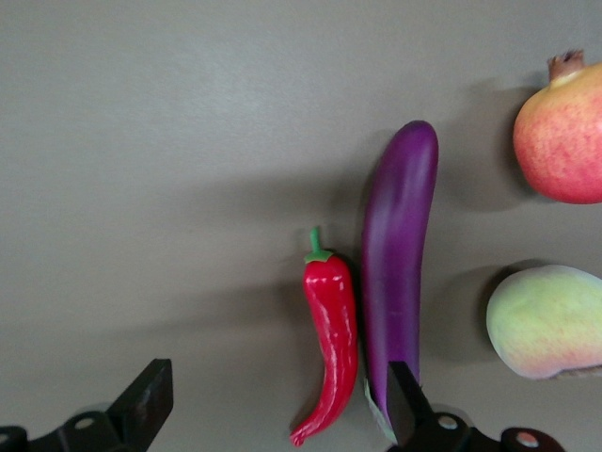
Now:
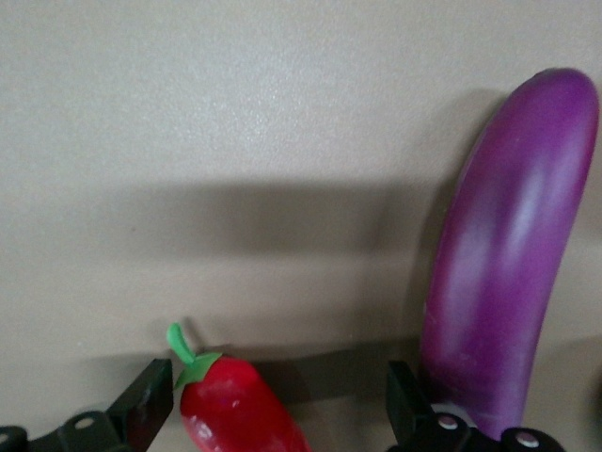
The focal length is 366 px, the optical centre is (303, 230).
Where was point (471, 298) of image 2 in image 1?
[379, 249]
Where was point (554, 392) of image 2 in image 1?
[453, 304]
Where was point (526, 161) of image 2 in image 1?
[399, 174]
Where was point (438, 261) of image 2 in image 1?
[364, 230]
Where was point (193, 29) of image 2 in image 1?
[215, 112]
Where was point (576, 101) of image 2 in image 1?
[424, 139]
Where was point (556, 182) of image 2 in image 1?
[415, 184]
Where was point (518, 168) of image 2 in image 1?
[396, 178]
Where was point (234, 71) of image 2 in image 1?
[240, 132]
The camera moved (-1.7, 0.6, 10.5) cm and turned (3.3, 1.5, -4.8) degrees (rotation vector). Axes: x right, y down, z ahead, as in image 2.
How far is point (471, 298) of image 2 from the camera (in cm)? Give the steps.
In image 1: (379, 249)
Lens distortion: small
With the camera's turn undone = (379, 249) rotated by (-3.3, -1.5, 4.8) degrees = (367, 276)
Parallax in x = 367 - 471 = -104 px
Pixels from centre = 367 - 303 = 64 px
Depth = (focal length * move right - pixels from centre * move ahead) / parallax = (366 * (-1.7) - 64 * 10.5) / (-104) = (-622.2 - 672) / (-104) = -1294.2 / (-104) = 12.4 cm
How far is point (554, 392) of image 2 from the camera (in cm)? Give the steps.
In image 1: (453, 304)
Lens distortion: small
With the camera's turn undone = (453, 304) rotated by (-3.3, -1.5, 4.8) degrees = (436, 337)
Parallax in x = 436 - 554 = -118 px
Pixels from centre = 436 - 303 = 133 px
Depth = (focal length * move right - pixels from centre * move ahead) / parallax = (366 * (-1.7) - 133 * 10.5) / (-118) = (-622.2 - 1396.5) / (-118) = -2018.7 / (-118) = 17.1 cm
